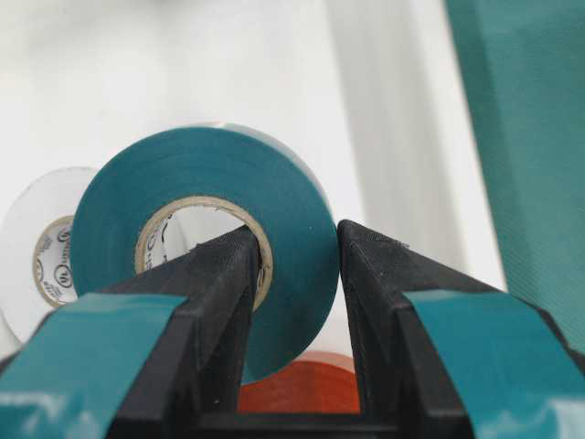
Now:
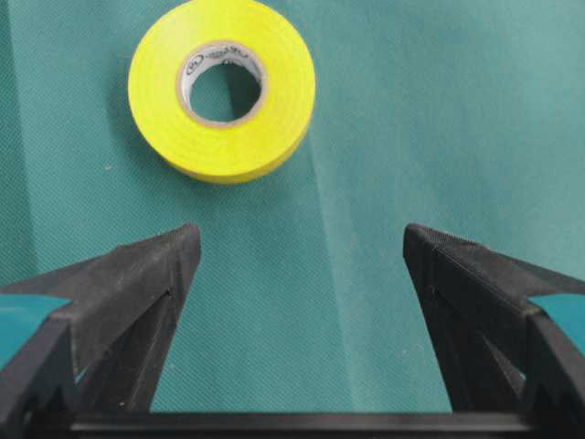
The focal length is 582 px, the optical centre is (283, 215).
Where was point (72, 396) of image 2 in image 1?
on the gripper
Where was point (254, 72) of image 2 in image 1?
out of view
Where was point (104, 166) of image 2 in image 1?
out of view
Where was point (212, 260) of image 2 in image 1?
out of view
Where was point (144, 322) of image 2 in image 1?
on the gripper
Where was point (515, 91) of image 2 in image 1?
out of view
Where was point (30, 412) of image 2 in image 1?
on the gripper
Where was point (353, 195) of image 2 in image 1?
out of view
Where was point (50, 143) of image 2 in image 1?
[563, 231]
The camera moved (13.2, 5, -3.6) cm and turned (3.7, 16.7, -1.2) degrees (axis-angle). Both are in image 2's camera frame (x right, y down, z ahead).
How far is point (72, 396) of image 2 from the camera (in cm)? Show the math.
In image 1: it moves with the camera, so can't triangulate
Estimated depth ≈ 9.8 cm
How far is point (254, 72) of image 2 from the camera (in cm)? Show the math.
In image 1: out of view, so can't triangulate
Estimated depth ≈ 24.4 cm
